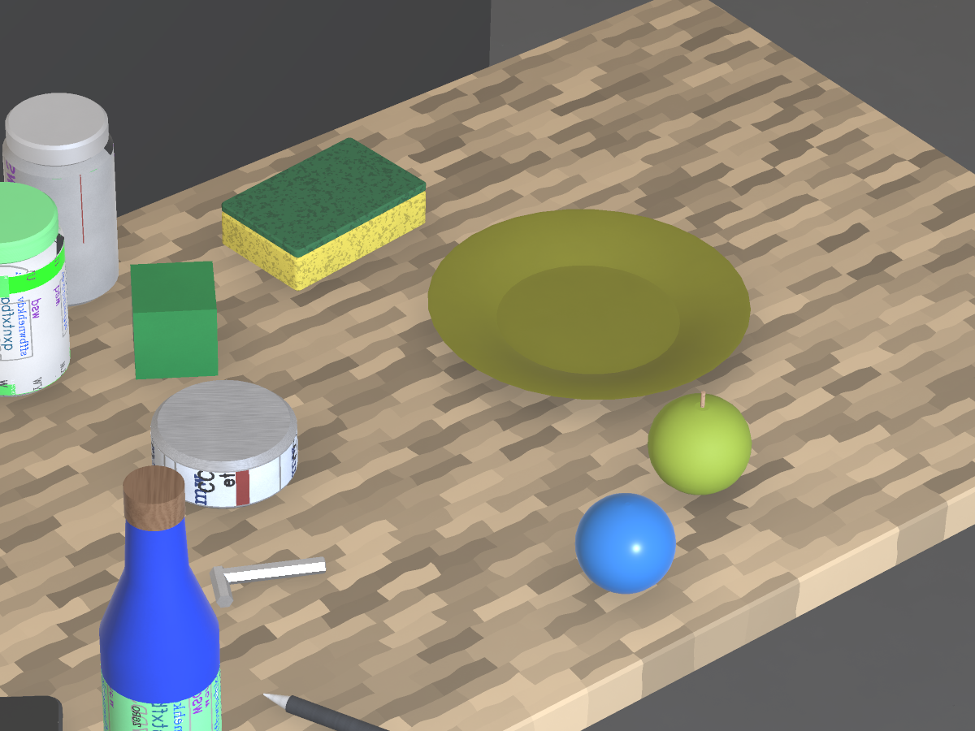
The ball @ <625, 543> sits 7.0 ft from the camera.
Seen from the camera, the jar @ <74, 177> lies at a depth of 7.5 ft.
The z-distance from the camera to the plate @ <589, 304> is 7.8 ft.
